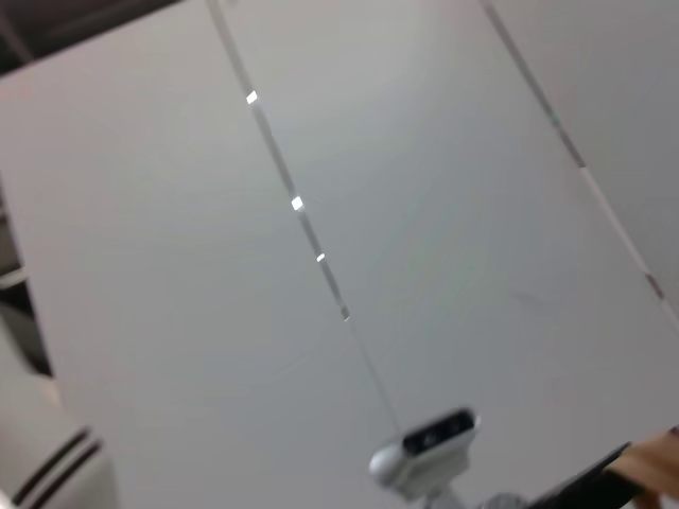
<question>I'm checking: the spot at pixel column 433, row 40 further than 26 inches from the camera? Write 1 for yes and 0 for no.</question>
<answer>1</answer>
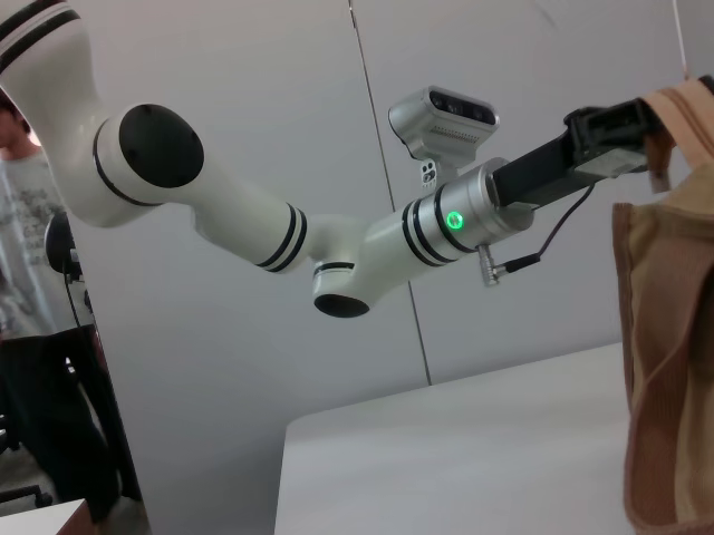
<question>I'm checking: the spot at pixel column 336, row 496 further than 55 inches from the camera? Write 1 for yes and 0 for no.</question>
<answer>0</answer>
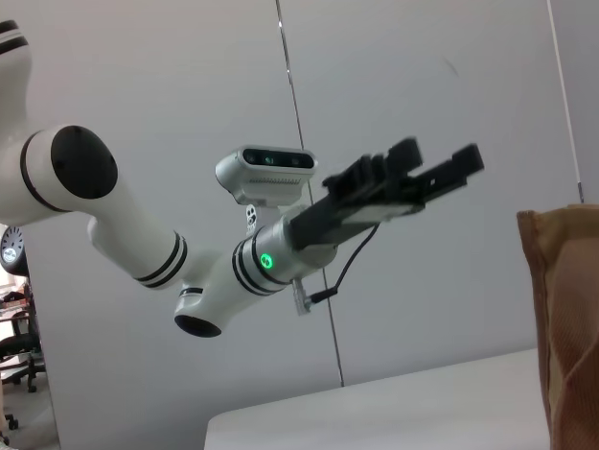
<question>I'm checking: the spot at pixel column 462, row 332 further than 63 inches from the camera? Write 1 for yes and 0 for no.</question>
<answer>0</answer>
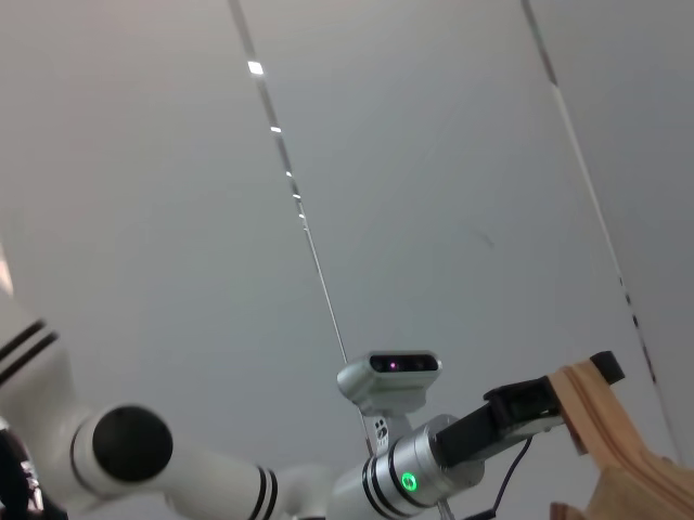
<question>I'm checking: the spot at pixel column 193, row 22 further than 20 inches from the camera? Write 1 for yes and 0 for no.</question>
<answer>1</answer>
